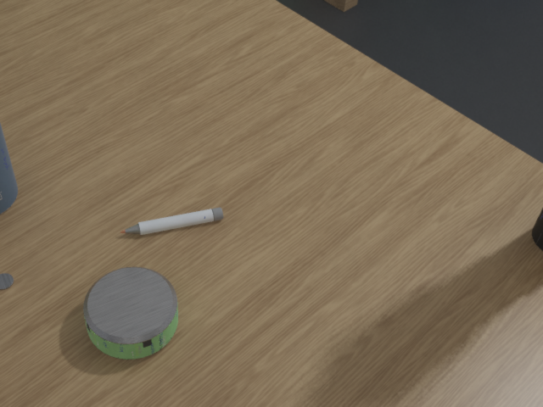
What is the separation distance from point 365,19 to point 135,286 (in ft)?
6.076

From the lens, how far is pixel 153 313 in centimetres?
69.7

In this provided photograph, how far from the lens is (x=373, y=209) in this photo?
2.773 ft

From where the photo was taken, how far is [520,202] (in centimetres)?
86.5

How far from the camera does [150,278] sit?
0.722 meters

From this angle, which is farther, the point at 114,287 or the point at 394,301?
the point at 394,301

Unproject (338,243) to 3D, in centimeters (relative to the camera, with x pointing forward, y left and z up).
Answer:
(80.9, -7.1, -4.2)

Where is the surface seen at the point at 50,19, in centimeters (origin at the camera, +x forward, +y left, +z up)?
(104.0, 29.8, 24.7)

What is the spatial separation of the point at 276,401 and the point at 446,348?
6.81 inches

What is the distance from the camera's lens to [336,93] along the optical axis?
973 mm

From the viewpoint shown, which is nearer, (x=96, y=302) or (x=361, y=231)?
(x=96, y=302)

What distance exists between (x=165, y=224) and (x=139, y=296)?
0.364 ft

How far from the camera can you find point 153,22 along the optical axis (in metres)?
1.050

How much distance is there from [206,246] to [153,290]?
0.328 ft

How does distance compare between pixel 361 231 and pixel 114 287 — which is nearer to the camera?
pixel 114 287

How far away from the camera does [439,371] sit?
0.714 meters

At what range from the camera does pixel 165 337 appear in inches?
27.61

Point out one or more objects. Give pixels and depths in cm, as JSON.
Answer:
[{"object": "can", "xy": [131, 313], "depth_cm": 69.5}]
